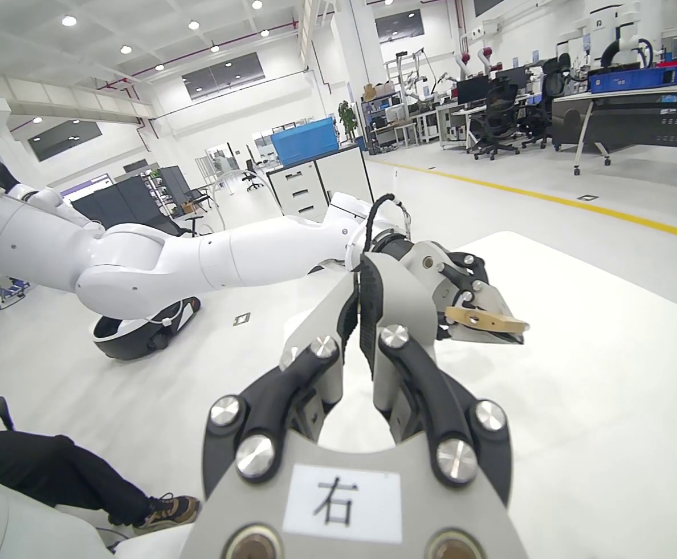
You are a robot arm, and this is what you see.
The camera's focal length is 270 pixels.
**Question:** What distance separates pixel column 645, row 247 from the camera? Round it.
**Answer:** The depth is 138 centimeters.

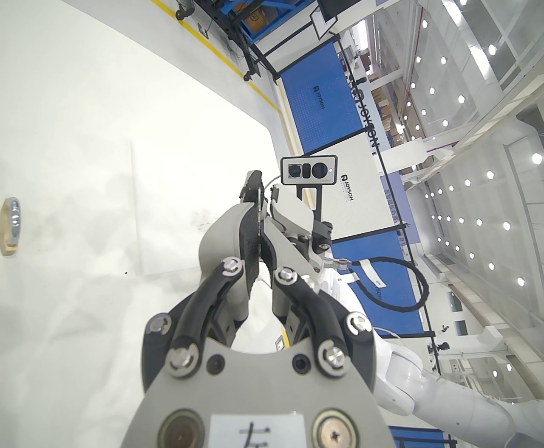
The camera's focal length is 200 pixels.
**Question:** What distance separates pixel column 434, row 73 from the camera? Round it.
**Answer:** The depth is 457 centimeters.

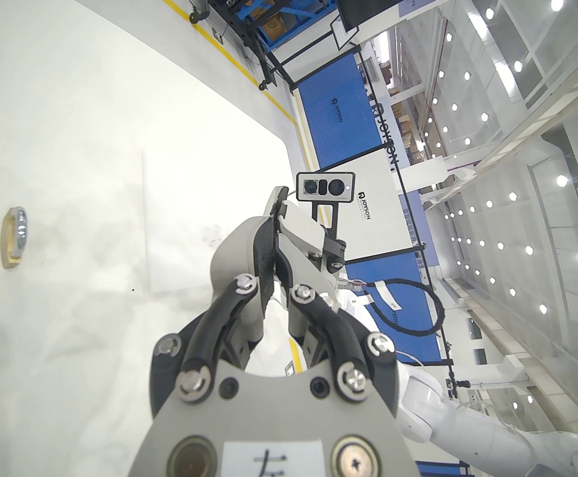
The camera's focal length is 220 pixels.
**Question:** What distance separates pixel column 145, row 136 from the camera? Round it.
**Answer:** The depth is 30 centimeters.

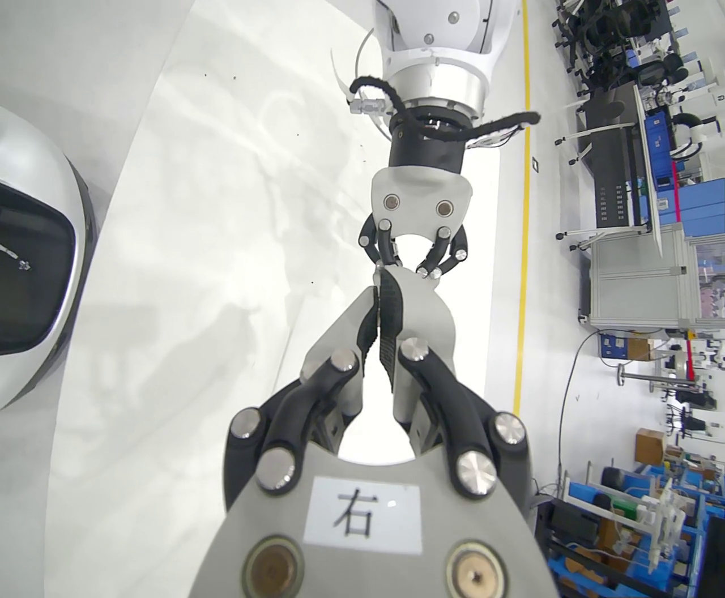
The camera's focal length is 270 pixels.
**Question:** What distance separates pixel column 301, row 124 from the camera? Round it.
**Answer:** The depth is 35 centimeters.

